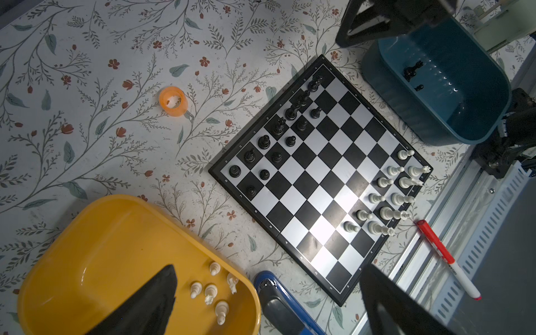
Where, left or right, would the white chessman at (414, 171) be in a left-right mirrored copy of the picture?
left
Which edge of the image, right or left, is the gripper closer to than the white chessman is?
left
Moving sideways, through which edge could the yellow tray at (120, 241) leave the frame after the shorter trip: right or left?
left
